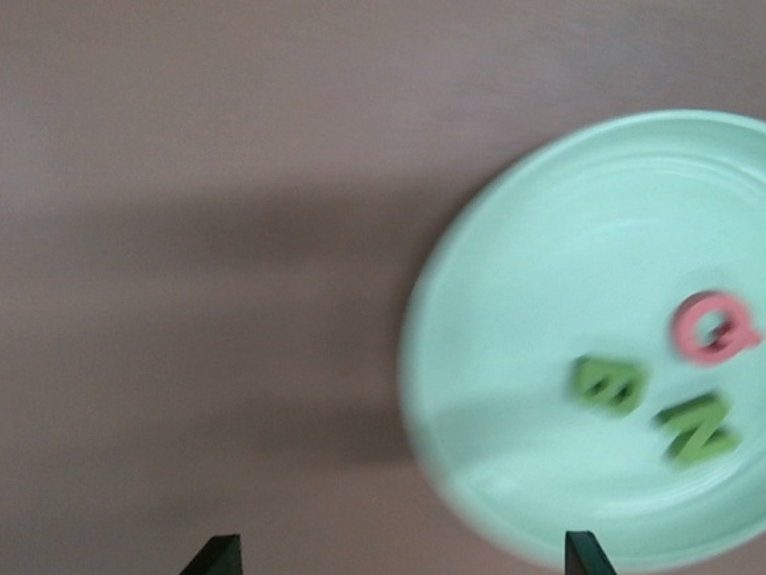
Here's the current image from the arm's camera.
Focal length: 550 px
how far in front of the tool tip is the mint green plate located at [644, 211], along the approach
0.066 m.
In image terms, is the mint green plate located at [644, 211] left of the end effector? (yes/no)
No.
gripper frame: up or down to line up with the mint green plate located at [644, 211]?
Up.
